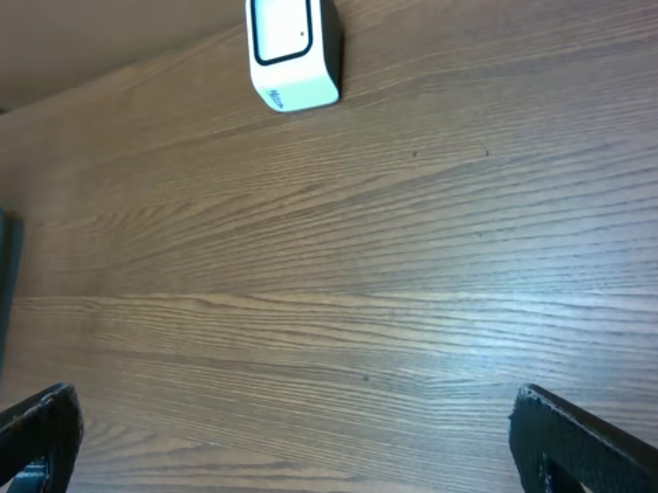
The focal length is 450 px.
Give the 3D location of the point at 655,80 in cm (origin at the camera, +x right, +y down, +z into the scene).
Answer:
(25.9, -13.2, 37.1)

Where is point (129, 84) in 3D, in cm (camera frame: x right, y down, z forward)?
(-31.8, -26.0, 68.3)

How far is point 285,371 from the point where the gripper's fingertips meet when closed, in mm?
371

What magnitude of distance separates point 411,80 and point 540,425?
43.3 centimetres

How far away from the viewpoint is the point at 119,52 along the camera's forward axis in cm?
68.6

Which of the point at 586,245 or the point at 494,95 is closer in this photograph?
the point at 586,245

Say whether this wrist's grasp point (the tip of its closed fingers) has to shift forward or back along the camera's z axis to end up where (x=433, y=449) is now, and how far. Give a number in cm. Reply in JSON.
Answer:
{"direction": "forward", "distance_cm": 28.3}

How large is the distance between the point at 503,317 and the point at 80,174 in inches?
25.63

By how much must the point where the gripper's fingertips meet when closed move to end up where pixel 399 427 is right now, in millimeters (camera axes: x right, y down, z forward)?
(69, 124, 298)

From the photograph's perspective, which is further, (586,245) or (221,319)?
(221,319)

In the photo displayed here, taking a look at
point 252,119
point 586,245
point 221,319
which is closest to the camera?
point 586,245

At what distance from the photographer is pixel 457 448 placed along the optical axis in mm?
371

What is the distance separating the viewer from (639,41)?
38.3cm

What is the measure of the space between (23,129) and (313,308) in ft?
2.388

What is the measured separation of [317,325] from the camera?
44.8 centimetres

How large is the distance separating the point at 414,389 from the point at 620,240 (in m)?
0.201

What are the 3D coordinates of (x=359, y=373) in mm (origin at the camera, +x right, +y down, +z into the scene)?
(28, 118, 420)

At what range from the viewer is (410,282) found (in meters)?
0.418

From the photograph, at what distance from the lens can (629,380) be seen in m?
0.335

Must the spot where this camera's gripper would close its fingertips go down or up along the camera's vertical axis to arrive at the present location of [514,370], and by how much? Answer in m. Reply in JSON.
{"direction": "down", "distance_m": 0.064}

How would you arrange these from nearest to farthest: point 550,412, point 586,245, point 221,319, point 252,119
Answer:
point 550,412 < point 586,245 < point 221,319 < point 252,119

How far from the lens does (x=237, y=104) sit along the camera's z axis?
56.6 centimetres

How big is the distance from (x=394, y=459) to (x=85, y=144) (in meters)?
0.656

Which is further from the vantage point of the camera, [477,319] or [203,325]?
[203,325]

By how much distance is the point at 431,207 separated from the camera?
1.398 feet

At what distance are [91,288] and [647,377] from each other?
0.633 m

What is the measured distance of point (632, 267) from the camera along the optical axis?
0.349m
